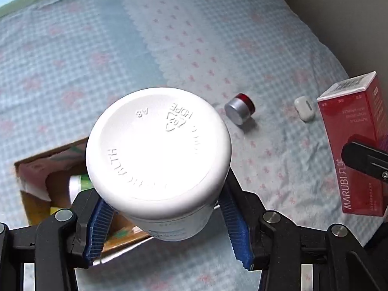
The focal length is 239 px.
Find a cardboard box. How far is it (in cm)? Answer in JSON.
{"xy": [33, 183], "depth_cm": 34.5}
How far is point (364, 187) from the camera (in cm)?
12.7
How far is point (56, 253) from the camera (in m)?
0.05
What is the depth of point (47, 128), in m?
0.44
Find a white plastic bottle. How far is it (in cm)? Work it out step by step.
Position in the image: (159, 151)
Endpoints: (92, 129), (222, 187)
Apparent size = sqrt((222 - 92)^2 + (187 - 129)^2) = 142 px
True size ≈ 4.5 cm
Distance from the camera = focal length * true size / apparent size = 239 * 4.5 / 142 = 7.6 cm
